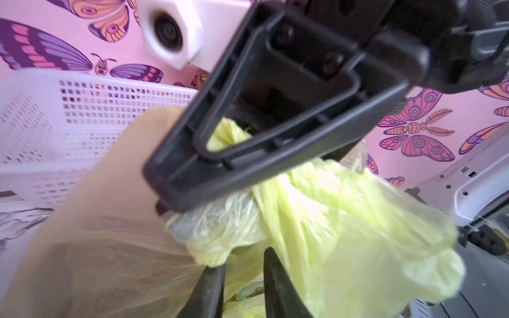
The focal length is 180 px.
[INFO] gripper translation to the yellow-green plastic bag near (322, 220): 1.3 inches to the right, 1.2 inches up, 0.3 inches back
